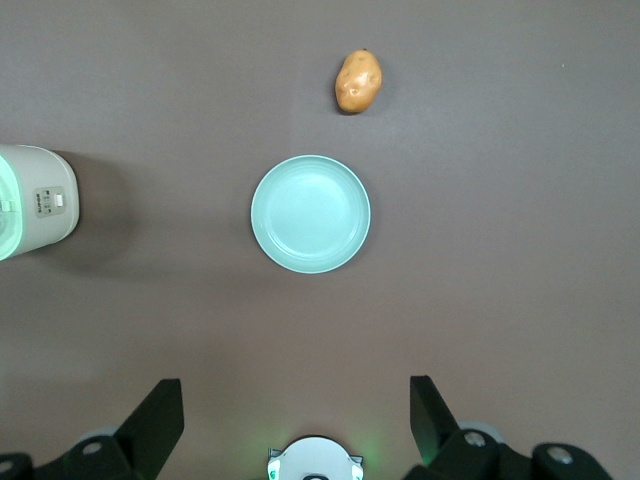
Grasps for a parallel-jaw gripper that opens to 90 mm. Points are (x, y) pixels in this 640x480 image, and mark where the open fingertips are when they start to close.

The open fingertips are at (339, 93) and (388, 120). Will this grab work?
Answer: No

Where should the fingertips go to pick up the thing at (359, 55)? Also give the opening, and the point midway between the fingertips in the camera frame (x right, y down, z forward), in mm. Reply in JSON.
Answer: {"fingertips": [[333, 70], [382, 96]], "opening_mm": 85, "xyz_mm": [53, -245, 598]}

